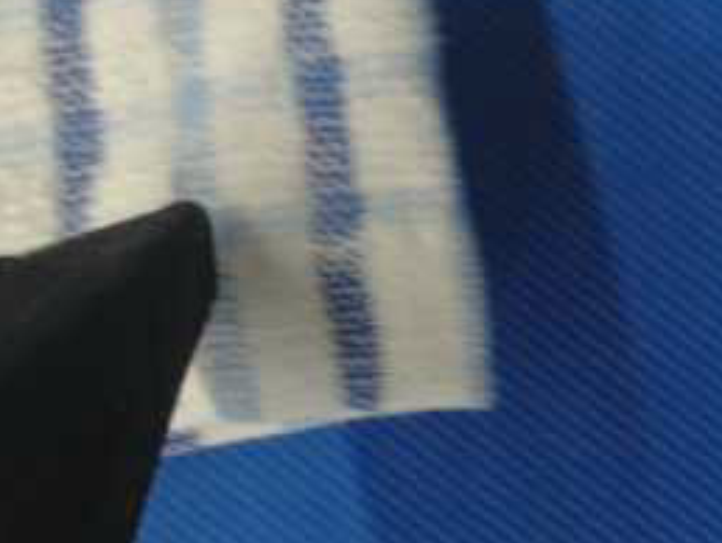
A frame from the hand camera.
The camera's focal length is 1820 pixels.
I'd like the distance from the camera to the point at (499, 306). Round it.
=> 17 cm
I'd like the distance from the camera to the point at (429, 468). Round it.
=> 17 cm
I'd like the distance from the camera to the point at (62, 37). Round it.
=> 16 cm
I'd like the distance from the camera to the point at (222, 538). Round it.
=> 17 cm
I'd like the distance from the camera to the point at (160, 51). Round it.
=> 16 cm
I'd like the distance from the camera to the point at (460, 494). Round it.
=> 17 cm
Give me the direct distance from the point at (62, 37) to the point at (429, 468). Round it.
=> 5 cm
